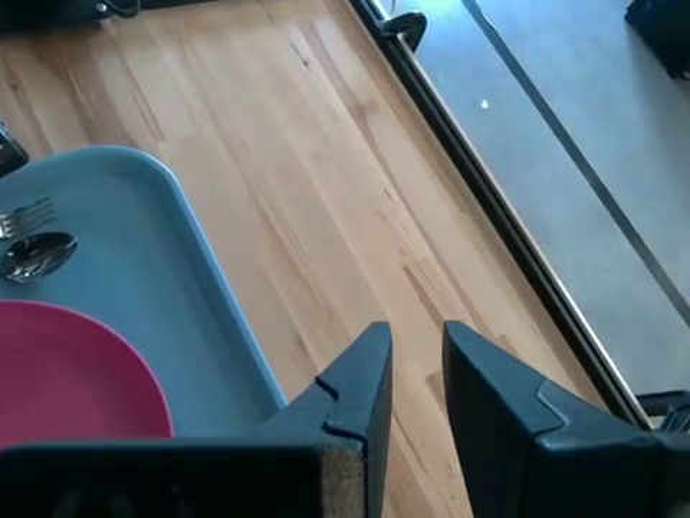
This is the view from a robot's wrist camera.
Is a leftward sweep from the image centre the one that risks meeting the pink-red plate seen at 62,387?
yes
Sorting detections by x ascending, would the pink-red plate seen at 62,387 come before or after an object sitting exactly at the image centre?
before
